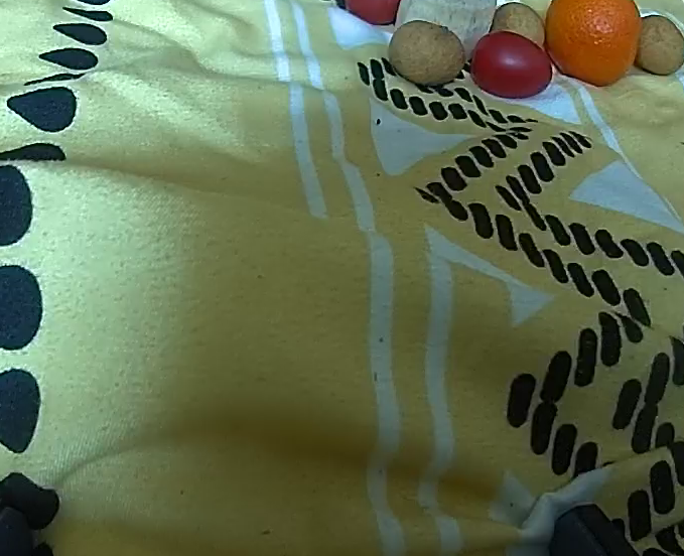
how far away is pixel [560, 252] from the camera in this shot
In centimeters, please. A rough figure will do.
14 cm.

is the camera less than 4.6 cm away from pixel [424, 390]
No.

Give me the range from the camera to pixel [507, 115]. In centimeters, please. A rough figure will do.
19 cm.

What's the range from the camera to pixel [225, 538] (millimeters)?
86 mm.

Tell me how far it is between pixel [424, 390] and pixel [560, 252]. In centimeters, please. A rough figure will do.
6 cm.

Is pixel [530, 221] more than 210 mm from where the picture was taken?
No.

